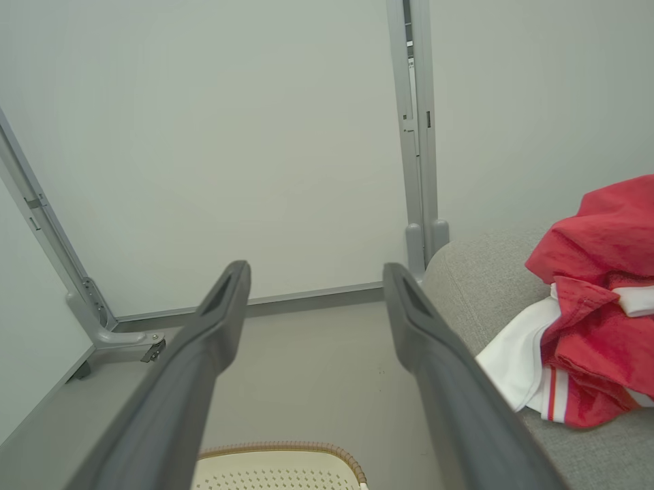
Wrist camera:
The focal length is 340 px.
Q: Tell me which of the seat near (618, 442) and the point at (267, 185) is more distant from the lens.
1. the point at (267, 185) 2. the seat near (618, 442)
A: 1
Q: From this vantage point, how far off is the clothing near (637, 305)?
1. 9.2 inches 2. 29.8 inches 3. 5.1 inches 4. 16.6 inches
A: 1
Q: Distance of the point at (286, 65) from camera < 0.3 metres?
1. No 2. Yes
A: 1
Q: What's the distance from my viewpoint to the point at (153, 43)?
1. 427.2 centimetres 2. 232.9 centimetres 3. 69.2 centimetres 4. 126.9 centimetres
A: 3
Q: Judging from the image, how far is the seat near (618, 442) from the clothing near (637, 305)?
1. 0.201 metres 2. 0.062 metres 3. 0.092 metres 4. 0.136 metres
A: 3
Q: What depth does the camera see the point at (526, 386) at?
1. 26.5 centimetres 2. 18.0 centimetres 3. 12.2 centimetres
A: 1
